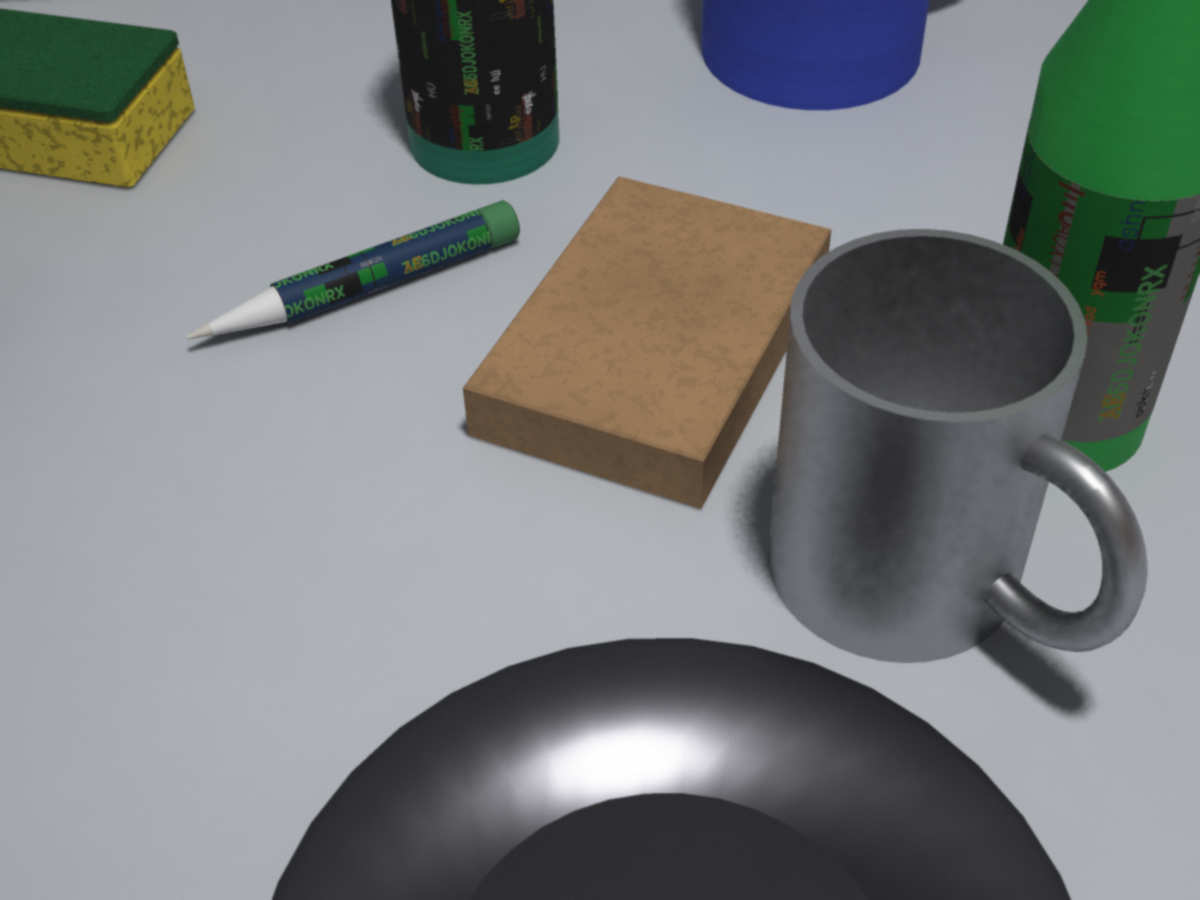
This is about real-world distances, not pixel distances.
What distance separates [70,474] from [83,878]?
5.50 inches

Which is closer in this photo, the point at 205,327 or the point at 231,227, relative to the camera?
the point at 205,327

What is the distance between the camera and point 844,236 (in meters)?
0.536

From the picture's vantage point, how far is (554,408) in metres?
0.447

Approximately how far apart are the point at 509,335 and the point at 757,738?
15.6 cm

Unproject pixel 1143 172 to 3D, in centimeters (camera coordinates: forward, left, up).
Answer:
(37.5, -13.4, 6.9)

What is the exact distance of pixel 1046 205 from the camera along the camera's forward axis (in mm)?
398

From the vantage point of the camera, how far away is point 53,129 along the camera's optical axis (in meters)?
0.551

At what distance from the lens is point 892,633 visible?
15.71 inches

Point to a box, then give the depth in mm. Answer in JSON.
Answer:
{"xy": [647, 340], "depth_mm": 467}

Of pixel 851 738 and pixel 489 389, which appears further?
pixel 489 389

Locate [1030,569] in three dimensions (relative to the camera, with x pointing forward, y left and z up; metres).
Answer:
(0.429, -0.122, -0.034)

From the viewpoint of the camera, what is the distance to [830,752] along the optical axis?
376 mm

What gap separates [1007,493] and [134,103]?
355 millimetres

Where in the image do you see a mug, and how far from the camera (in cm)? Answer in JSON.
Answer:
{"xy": [934, 489], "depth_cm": 35.8}

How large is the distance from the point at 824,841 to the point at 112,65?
1.258ft

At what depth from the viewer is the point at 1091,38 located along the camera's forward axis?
371 millimetres

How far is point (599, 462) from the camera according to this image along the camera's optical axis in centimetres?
45.2

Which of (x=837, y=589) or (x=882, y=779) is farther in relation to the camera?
(x=837, y=589)
